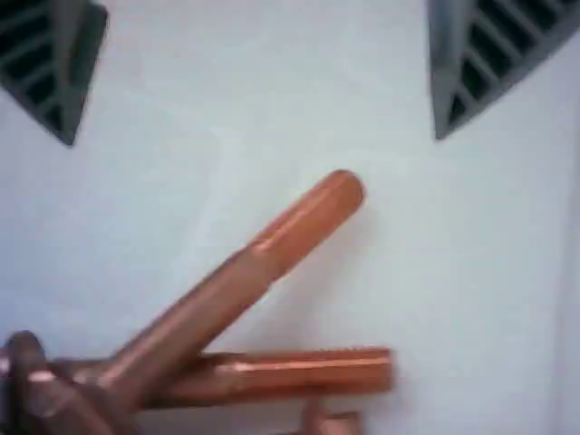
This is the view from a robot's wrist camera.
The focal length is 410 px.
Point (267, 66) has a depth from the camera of 16.9 centimetres.
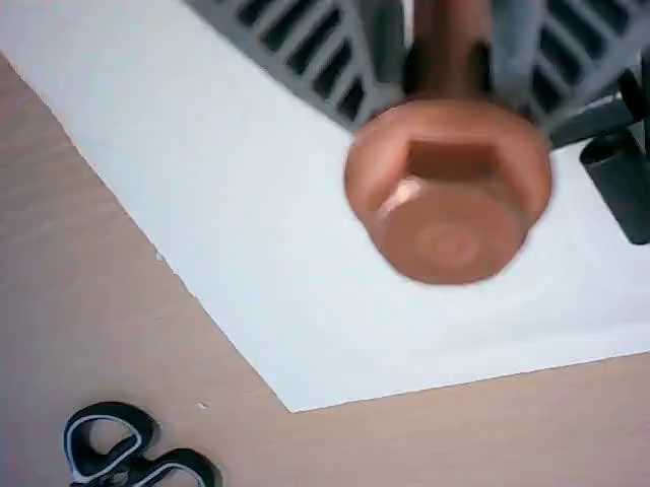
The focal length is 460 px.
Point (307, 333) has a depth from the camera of 25.9 centimetres.
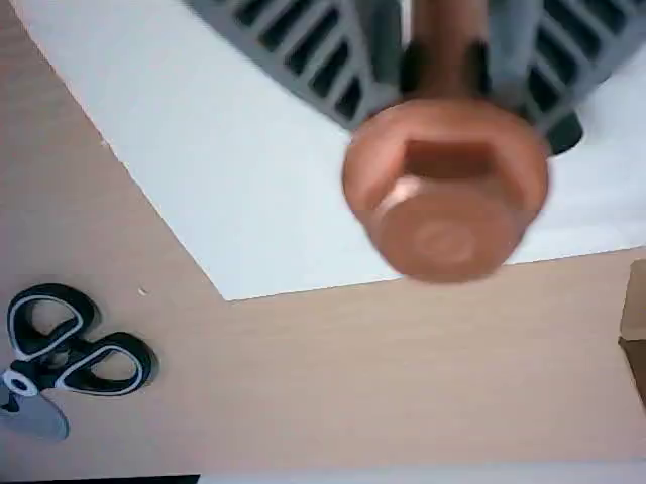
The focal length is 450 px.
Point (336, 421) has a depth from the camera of 30.1 centimetres.
